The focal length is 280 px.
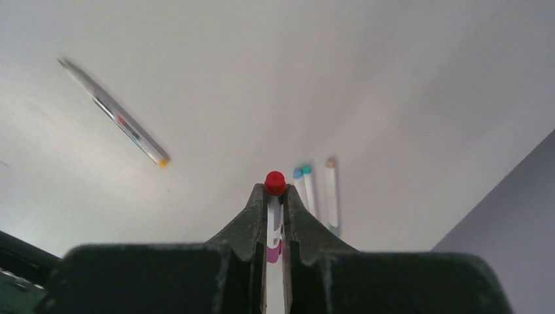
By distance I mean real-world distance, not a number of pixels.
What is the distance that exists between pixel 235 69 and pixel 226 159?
10.1cm

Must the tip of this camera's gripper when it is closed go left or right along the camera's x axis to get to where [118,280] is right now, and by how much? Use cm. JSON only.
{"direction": "left", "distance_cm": 1.7}

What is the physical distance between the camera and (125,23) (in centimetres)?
26.2

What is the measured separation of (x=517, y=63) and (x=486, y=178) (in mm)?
166

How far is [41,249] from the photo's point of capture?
31.3 cm

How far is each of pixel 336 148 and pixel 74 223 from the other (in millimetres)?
312

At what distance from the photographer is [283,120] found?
0.326m

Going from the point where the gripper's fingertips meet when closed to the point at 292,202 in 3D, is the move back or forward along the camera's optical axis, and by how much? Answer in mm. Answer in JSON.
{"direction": "back", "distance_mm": 35}

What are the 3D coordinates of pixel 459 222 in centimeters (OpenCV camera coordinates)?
(30.2, 11.1, 47.1)

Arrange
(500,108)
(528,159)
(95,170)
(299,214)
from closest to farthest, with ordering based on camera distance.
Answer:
(299,214), (95,170), (500,108), (528,159)

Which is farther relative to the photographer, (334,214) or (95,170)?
(334,214)

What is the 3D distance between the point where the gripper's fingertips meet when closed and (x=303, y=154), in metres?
0.199

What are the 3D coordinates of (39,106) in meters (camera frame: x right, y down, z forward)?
(-0.230, -0.049, 0.267)

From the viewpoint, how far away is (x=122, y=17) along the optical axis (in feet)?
0.853

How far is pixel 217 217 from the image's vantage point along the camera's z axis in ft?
1.136

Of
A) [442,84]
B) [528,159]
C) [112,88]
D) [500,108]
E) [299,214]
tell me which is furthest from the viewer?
[528,159]

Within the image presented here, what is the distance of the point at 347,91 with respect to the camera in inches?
13.05

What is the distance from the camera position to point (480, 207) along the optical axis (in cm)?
47.4

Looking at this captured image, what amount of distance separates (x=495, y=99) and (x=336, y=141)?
0.775ft

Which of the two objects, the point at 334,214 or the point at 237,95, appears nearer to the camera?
the point at 237,95

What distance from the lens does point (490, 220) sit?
464mm

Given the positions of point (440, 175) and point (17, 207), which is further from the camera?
point (440, 175)

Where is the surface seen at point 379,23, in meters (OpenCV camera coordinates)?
(0.112, -0.150, 0.315)

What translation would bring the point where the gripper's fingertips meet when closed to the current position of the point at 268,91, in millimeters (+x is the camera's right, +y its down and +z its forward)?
(-11, -89, 162)

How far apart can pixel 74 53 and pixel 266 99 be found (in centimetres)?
18.7

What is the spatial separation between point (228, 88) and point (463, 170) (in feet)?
1.161

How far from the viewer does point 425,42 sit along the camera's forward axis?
1.095 ft
